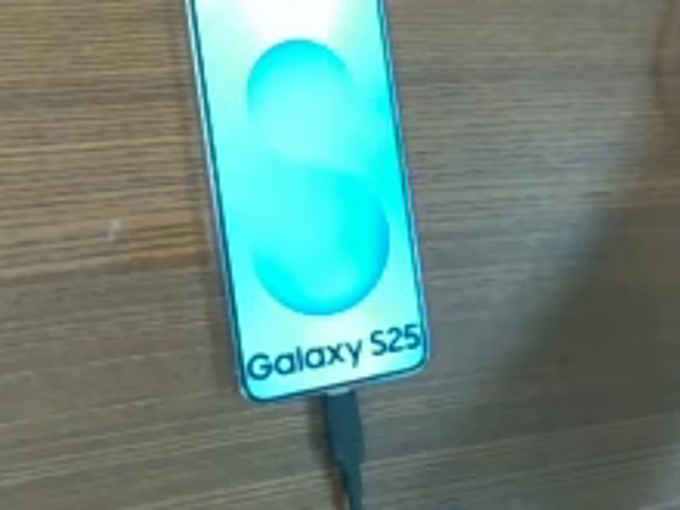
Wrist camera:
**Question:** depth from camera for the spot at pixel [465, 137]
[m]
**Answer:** around 0.376 m

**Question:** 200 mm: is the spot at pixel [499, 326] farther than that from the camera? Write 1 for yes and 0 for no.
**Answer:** 1

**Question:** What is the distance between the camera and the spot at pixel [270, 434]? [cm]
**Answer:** around 34.9 cm

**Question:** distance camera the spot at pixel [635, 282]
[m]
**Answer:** around 0.408 m

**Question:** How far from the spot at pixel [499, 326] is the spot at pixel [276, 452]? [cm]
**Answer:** around 9.7 cm

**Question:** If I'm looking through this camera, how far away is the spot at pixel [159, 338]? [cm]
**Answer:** around 33.3 cm

